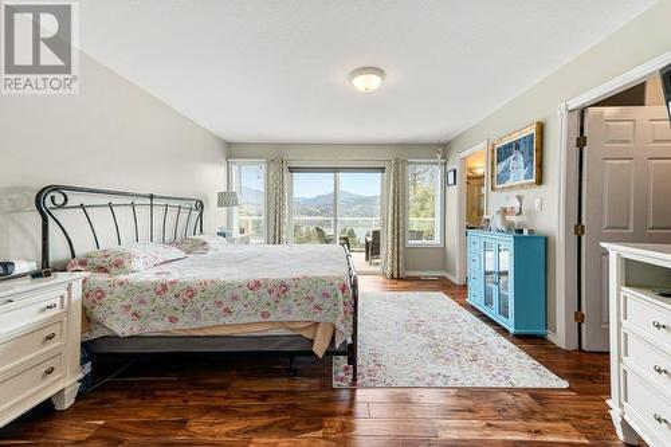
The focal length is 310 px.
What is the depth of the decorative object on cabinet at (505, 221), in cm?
358.3
